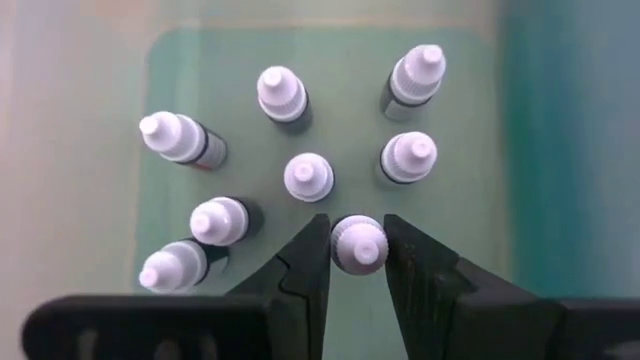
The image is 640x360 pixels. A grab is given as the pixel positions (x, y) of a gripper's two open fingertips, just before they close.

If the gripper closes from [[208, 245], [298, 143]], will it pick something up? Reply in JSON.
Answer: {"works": false, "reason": "misses"}

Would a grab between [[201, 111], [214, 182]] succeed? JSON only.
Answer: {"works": true}

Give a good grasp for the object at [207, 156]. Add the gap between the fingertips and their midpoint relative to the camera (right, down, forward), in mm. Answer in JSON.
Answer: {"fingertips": [[178, 190], [220, 106]], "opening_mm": 39, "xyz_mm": [-50, -13, 135]}

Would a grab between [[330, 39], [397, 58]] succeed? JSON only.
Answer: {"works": false, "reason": "finger_hits_object"}

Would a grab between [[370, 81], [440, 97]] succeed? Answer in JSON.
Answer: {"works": true}

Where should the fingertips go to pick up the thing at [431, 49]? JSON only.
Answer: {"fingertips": [[349, 85], [459, 101]]}

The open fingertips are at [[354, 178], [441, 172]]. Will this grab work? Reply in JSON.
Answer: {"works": true}

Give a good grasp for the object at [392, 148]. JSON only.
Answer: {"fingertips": [[352, 167], [442, 168]]}

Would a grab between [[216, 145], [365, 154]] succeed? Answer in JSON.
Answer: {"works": false, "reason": "slips"}

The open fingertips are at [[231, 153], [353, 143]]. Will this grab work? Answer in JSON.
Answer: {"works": false, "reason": "slips"}

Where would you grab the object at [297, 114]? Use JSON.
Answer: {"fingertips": [[217, 114], [364, 110]]}

